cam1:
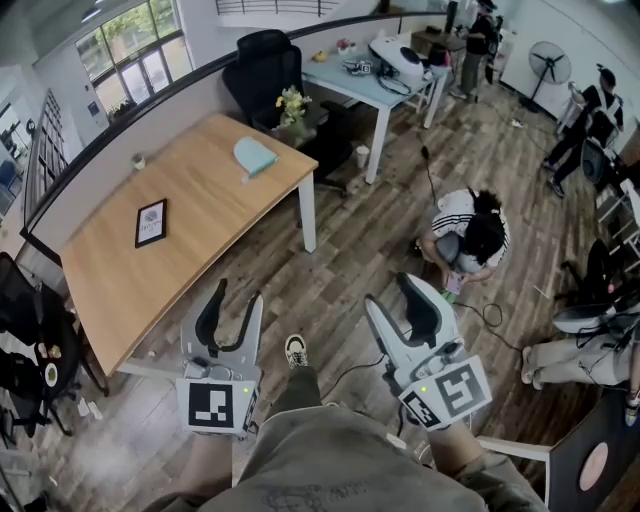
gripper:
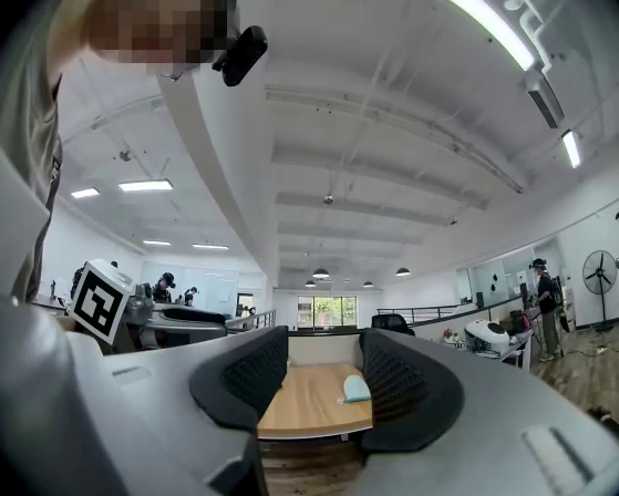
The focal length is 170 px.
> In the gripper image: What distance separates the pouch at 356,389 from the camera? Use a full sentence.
Looking through the camera, the pouch at 356,389 is about 0.71 m away.
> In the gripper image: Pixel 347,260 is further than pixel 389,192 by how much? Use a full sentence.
Depth-wise, pixel 347,260 exceeds pixel 389,192 by 2.90 m.
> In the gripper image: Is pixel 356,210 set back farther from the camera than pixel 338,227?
no
